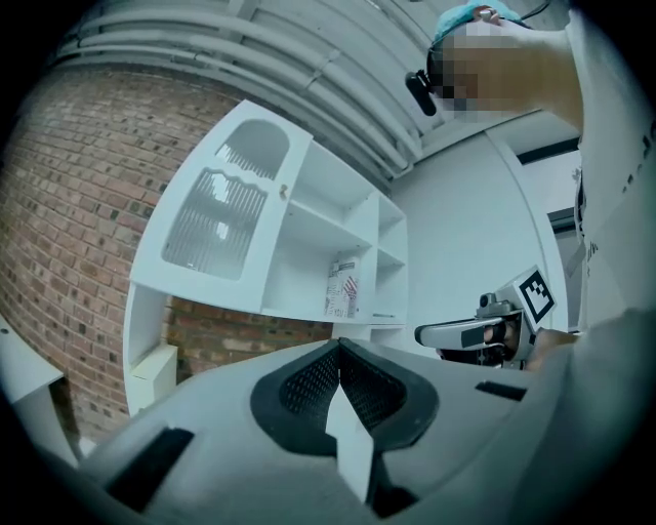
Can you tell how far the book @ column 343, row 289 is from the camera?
approx. 0.638 m
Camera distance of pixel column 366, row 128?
approx. 0.883 m
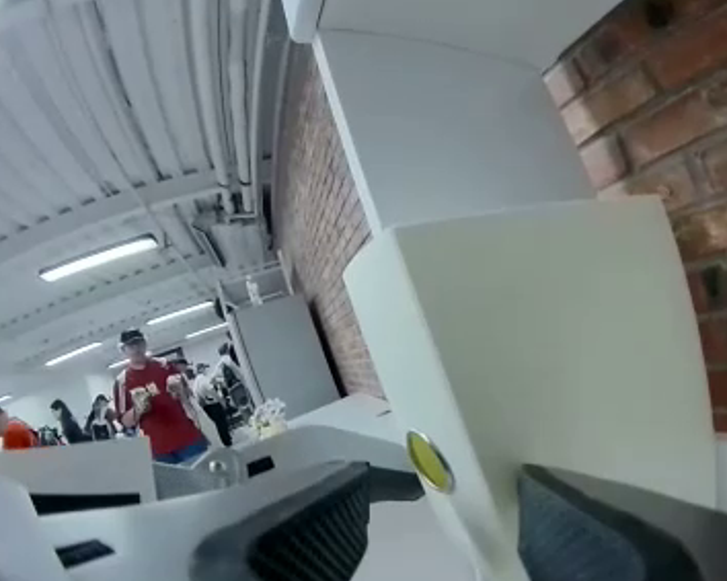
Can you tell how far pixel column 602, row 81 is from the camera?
approx. 0.246 m
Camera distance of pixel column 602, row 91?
approx. 0.251 m
